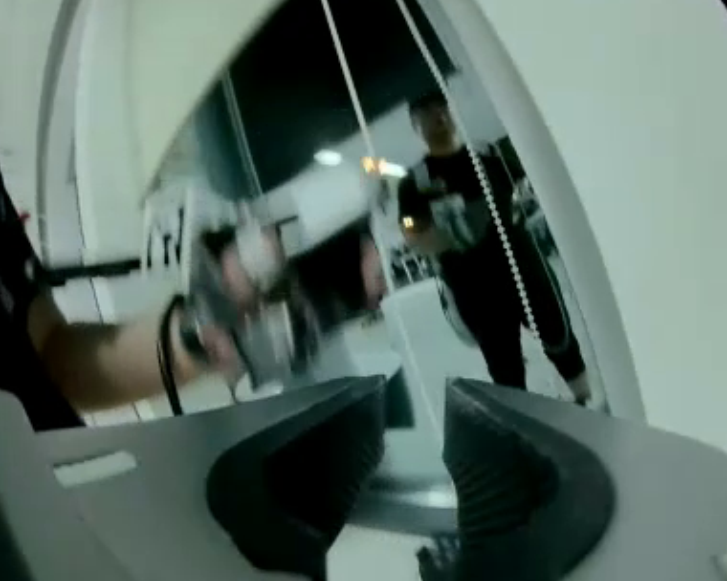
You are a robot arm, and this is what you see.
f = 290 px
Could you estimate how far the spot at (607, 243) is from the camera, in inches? About 3.1 in.
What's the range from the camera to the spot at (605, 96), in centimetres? It's about 6.1 cm away.
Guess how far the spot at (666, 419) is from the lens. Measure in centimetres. Depth: 7.7 cm.
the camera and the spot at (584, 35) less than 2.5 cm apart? no
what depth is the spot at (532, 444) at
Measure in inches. Looks like 2.2 in.
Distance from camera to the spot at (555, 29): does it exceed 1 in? yes
